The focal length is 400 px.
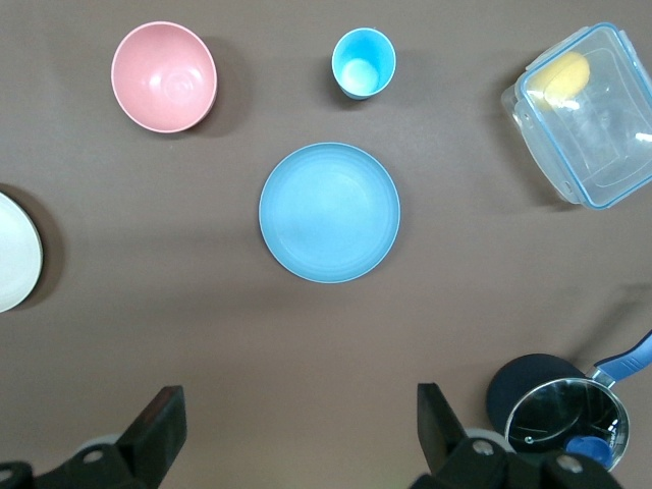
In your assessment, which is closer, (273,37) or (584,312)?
(273,37)

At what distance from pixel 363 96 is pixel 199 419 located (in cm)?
55.7

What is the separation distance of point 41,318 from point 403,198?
0.593m

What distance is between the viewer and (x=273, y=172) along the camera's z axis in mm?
554

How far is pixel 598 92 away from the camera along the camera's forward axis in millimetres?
497

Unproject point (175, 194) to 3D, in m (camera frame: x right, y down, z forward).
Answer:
(-0.225, -0.076, 0.578)

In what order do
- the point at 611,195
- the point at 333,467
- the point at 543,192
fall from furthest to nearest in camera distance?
the point at 333,467 > the point at 543,192 > the point at 611,195

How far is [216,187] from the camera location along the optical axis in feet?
1.887

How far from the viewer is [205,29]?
536 millimetres

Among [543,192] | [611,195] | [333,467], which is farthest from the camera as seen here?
[333,467]

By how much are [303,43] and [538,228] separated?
1.402 ft

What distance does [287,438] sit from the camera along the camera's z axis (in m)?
0.644

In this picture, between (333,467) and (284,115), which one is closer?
(284,115)

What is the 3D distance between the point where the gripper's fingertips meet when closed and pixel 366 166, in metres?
0.438

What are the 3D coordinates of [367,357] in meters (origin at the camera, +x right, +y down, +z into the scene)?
(0.060, 0.174, 0.616)

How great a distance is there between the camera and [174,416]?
0.140 m

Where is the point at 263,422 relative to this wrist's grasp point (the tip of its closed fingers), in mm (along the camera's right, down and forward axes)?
(-96, 228, 476)

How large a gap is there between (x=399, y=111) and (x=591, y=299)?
1.325ft

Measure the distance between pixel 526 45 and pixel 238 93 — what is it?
39.9 centimetres

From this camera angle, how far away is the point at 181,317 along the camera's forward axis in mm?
611

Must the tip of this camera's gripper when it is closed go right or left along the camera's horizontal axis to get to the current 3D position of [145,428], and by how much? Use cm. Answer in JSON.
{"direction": "left", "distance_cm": 4.5}

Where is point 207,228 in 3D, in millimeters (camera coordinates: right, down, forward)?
(-180, -26, 586)

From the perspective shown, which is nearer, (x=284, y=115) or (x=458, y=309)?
(x=284, y=115)

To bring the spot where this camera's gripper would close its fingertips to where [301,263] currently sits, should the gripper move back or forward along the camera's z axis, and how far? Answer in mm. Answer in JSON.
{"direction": "forward", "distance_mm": 421}

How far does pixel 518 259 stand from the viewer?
1.916 ft

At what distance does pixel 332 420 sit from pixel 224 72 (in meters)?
0.553

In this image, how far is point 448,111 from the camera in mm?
549
